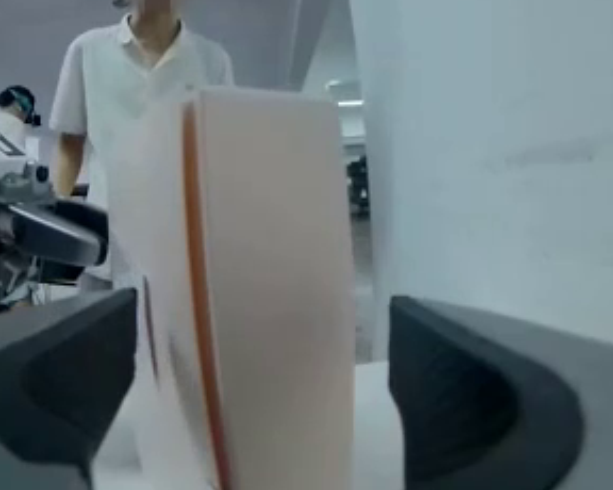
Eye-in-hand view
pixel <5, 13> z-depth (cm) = 230.6
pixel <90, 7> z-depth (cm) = 275.1
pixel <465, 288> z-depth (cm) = 55.4
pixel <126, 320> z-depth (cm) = 8.5
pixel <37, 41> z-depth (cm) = 303.6
